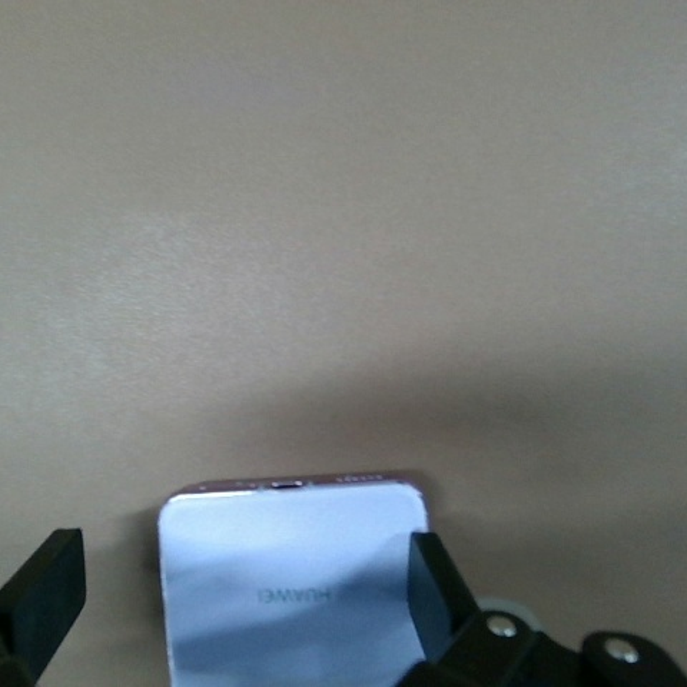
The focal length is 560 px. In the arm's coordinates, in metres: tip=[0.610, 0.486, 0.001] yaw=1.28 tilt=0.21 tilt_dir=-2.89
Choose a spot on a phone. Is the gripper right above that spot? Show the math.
Phone: pixel (294, 580)
Going straight down, the gripper lands at: (253, 547)
Error right in the picture ≈ 0.013 m
Error up in the picture ≈ -0.005 m
Picture right, in the arm's axes = (cos(yaw), sin(yaw)) = (cos(1.28), sin(1.28)) = (0.287, 0.958)
Picture up, in the arm's axes = (-sin(yaw), cos(yaw)) = (-0.958, 0.287)
Move = error right * picture right + error up * picture up = 0.013 * (0.287, 0.958) + (-0.005) * (-0.958, 0.287) = (0.009, 0.011) m
Target = tip + move = (0.610, 0.486) + (0.009, 0.011) = (0.619, 0.497) m
Length of the move = sqrt(0.009^2 + 0.011^2) = 0.014 m
Lined up (within 0.02 m)? 0.014 < 0.02, so yes
